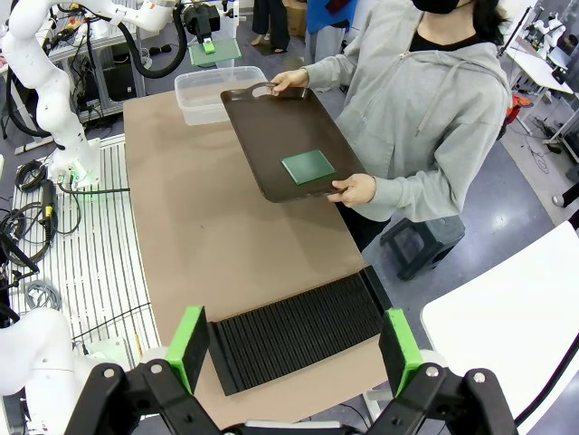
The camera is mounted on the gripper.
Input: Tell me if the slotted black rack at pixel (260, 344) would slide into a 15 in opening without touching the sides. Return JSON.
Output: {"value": true}
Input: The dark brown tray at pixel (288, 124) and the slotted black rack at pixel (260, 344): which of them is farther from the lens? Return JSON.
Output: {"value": "dark brown tray"}
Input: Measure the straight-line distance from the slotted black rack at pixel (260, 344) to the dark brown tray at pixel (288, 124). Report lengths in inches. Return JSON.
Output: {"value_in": 22.9}
